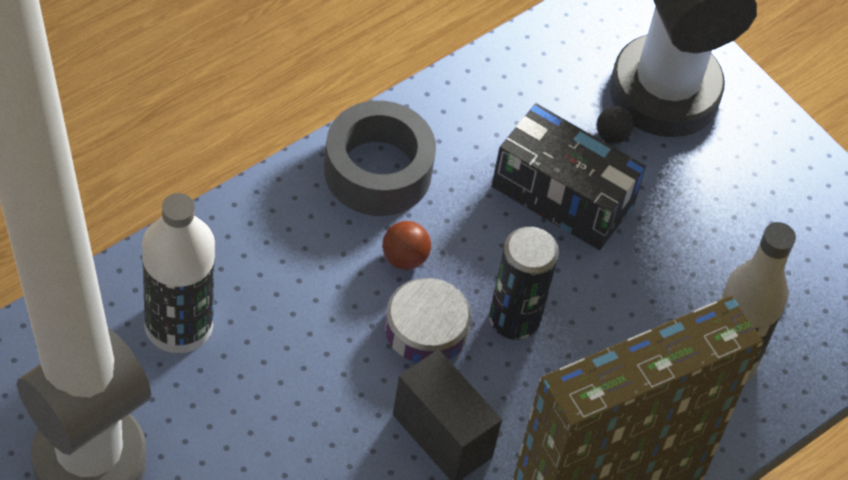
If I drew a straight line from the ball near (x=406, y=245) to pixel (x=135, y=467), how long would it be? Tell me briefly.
Best guess: 0.36 m.

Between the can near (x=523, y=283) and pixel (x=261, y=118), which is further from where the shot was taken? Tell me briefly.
pixel (x=261, y=118)

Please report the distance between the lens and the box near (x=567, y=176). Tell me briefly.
About 2.22 m from the camera.

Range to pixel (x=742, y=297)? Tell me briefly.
It's 2.07 m away.

